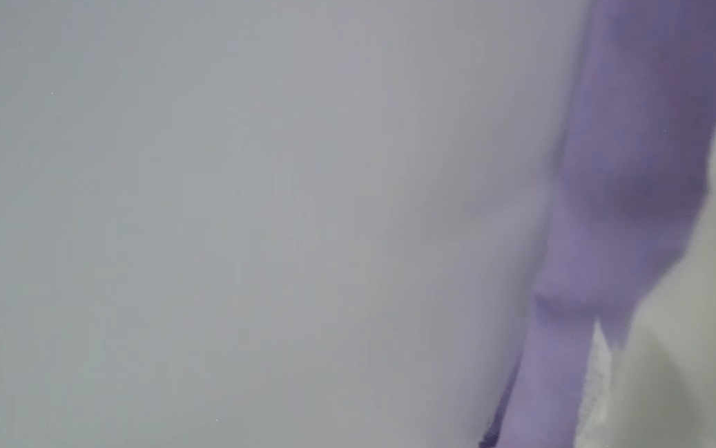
Q1. depth from camera for the lavender t-shirt located at (631,188)
Tell me briefly.
A1. It's 4.7 in away.

Q2. depth from camera for the spot at (563,138)
Tell me briefly.
A2. It's 5.7 in away.

Q3. depth from camera for the spot at (629,138)
Tell me briefly.
A3. It's 4.6 in away.

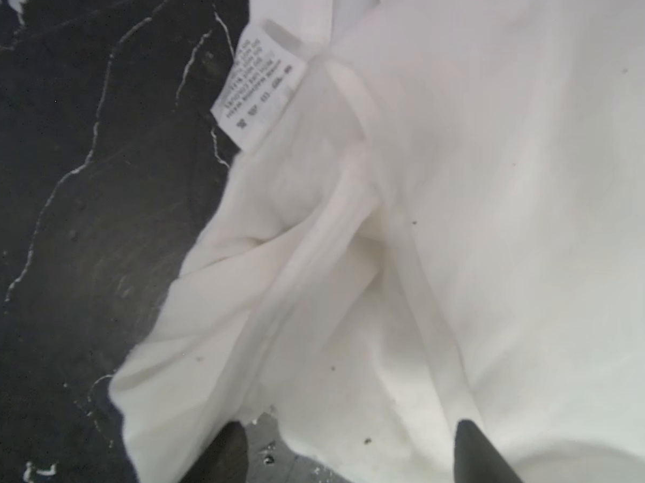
Q4. depth from camera for the small sewn label located at (257,85)
Tell me briefly.
A4. It's 4.5 in away.

Q5. depth from camera for the table located at (15,256)
Tell me briefly.
A5. It's 5.3 in away.

Q6. depth from camera for the spot at (61,463)
Tell me briefly.
A6. It's 5.8 in away.

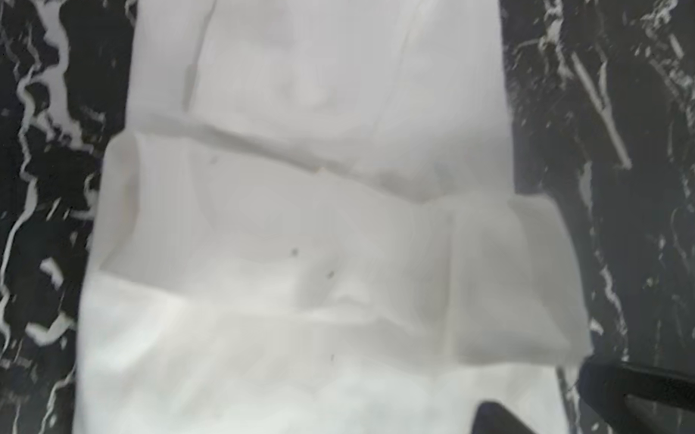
Q7. depth from camera for the spot at (447,53)
Tell me briefly.
A7. It's 12.0 in away.

Q8. depth from camera for the spot at (627,126)
Tell me briefly.
A8. It's 15.4 in away.

Q9. depth from camera for the spot at (84,54)
Tell me briefly.
A9. It's 7.6 in away.

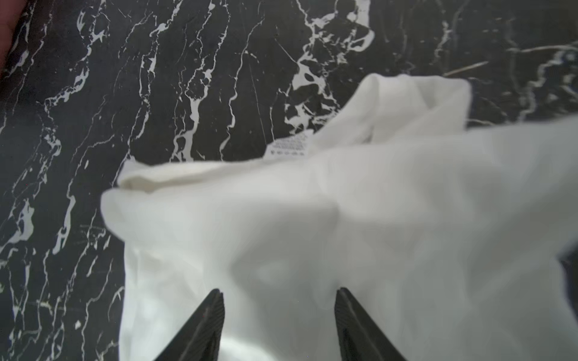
Q10. depth from camera for the spot at (384,27)
Tell me briefly.
A10. It's 6.5 in away.

Q11. depth from camera for the spot at (300,63)
Tell me briefly.
A11. It's 6.8 in away.

Q12. depth from camera for the spot at (55,79)
Tell me briefly.
A12. It's 8.9 in away.

